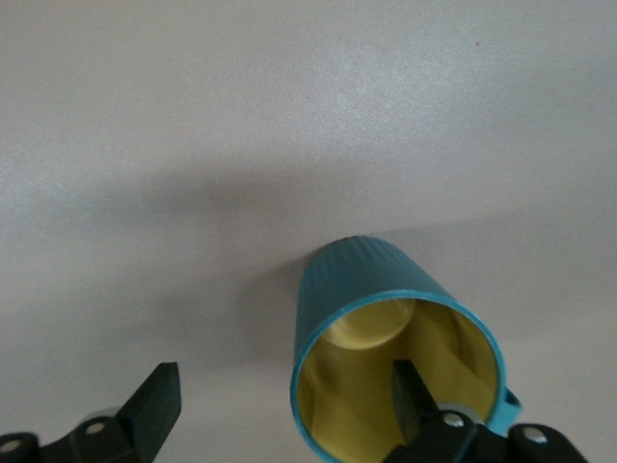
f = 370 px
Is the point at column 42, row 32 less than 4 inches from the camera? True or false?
false

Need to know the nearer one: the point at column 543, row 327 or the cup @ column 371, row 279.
the cup @ column 371, row 279

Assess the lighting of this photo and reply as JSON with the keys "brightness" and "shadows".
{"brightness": "somewhat dim", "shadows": "soft"}

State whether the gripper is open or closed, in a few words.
Open, fingers spread apart

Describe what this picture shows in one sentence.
A blue cup with a yellow inside lies on a plain pale grey surface, with one black gripper finger reaching into its opening and the other off to the left.

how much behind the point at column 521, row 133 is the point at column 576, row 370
1.4 inches

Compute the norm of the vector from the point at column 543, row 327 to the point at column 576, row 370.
1.6 inches

